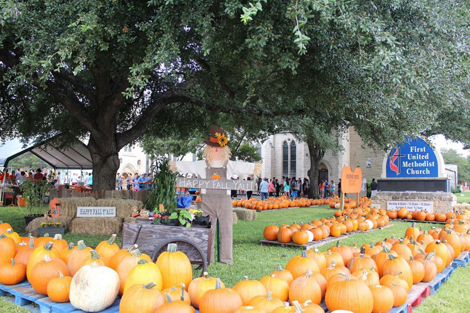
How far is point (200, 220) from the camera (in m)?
5.754
